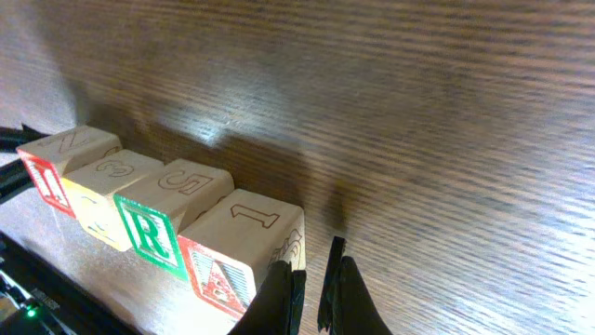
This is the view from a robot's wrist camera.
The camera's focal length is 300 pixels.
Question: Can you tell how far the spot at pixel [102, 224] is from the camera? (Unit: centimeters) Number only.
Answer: 12.3

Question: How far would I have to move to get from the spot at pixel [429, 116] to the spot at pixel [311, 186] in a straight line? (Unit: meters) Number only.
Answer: 0.043

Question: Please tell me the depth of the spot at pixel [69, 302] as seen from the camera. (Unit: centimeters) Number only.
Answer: 32.0

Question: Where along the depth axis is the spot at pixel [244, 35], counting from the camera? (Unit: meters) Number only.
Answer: 0.088

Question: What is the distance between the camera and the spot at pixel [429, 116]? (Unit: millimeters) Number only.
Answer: 72

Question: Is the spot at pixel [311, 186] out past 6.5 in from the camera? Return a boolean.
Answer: false

